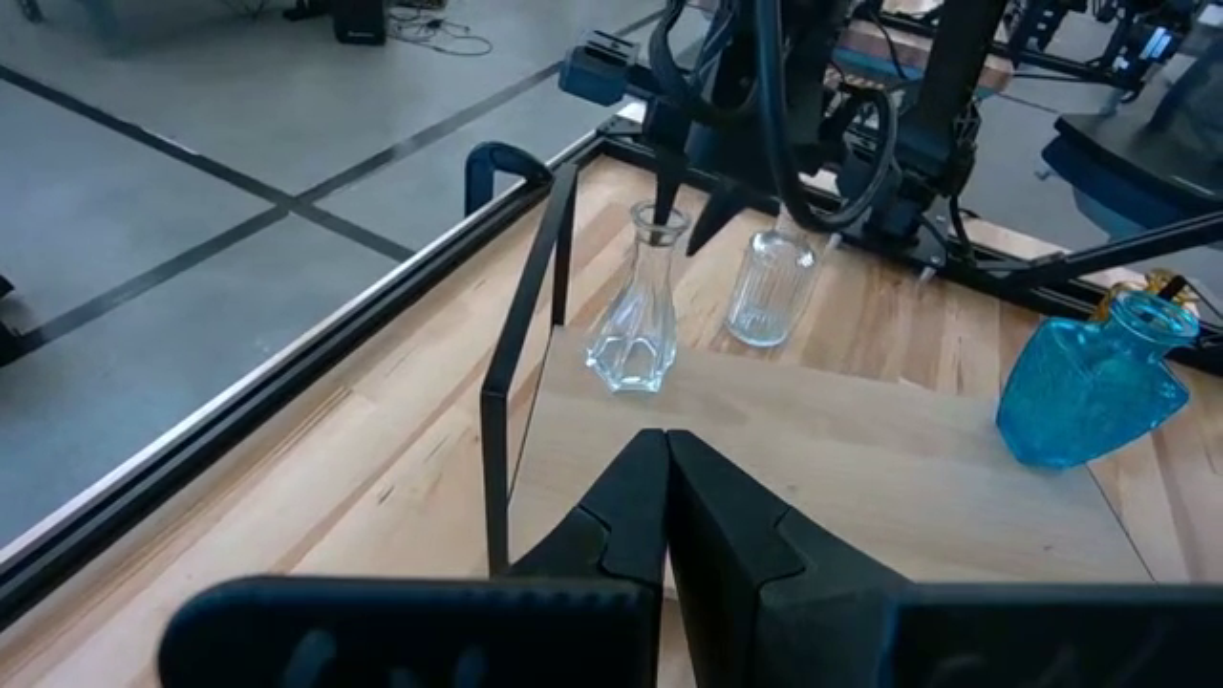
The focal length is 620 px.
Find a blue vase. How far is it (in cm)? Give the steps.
Location: (1094, 392)
Edges: (1079, 322), (1122, 445)
Span in pixels = sqrt((1122 - 1079)^2 + (445 - 322)^2) = 130 px
Actual span ≈ 8.6 cm
Distance = focal length * actual span / span in pixels = 620 * 8.6 / 130 = 41.0 cm
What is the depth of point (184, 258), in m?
1.816
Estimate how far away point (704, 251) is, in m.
0.672
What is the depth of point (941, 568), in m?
0.370
